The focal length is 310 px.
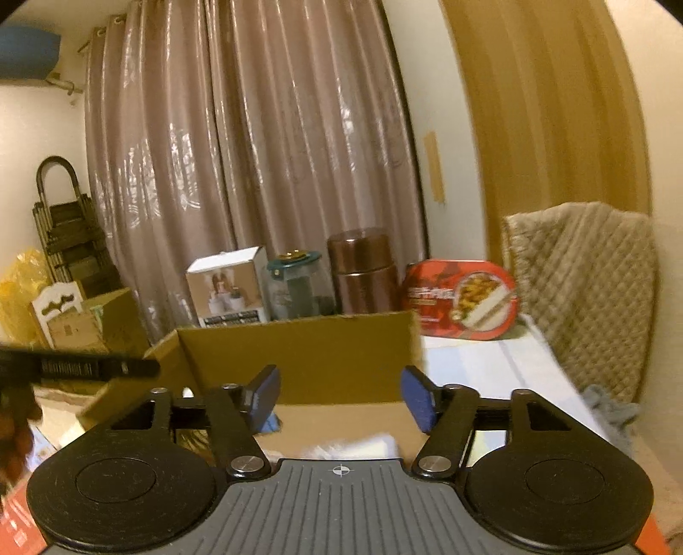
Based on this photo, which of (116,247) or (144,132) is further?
(116,247)

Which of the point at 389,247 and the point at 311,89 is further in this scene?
the point at 311,89

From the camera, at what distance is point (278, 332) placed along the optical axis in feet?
1.266

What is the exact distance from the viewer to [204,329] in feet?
1.330

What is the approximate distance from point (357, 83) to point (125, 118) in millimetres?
1302

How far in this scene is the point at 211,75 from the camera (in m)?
1.214

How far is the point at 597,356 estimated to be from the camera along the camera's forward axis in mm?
533

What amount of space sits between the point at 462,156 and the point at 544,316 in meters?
0.382

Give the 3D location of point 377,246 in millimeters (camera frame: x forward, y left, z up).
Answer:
(496, -58, 77)

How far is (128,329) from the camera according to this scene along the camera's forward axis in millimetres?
1085

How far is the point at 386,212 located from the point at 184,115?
1.139 meters

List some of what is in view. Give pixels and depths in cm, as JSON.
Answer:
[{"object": "open cardboard box", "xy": [337, 354], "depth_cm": 38.2}]

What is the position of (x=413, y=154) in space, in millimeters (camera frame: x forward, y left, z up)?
(1252, -309, 604)

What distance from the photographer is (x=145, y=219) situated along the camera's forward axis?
1499 millimetres

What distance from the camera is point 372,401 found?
0.399 metres

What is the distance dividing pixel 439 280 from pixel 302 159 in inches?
42.10

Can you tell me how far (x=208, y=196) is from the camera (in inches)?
56.98

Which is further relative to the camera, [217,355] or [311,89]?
[311,89]
